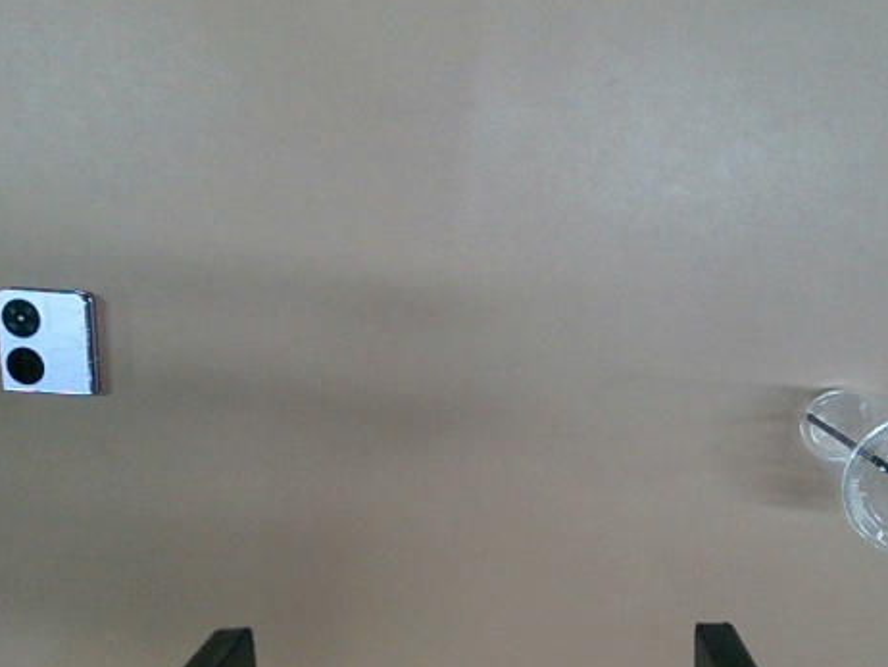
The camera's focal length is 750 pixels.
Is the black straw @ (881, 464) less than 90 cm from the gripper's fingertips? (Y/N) Y.
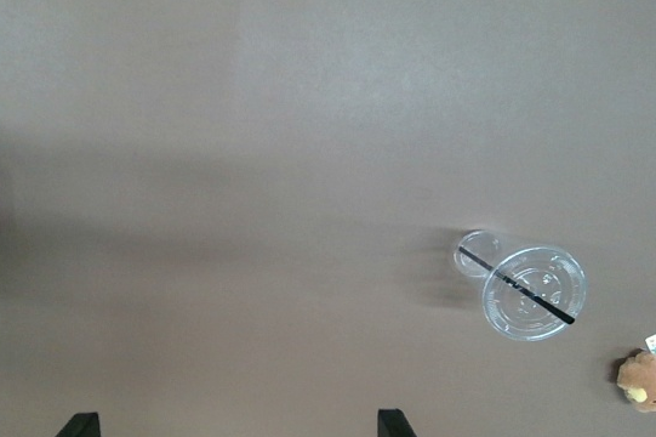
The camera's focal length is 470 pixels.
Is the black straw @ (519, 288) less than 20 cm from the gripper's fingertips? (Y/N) N.
